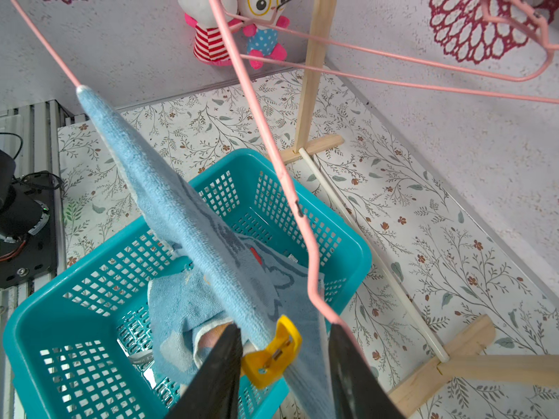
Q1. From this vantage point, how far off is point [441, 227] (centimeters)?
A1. Estimated at 45.9 cm.

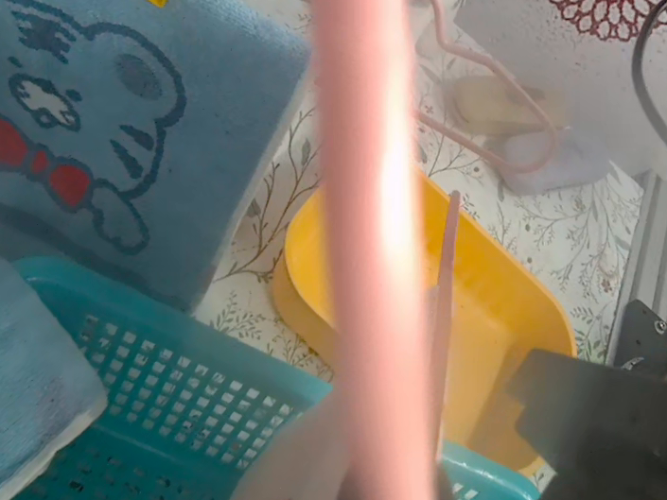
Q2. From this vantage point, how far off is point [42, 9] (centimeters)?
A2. Estimated at 31.0 cm.

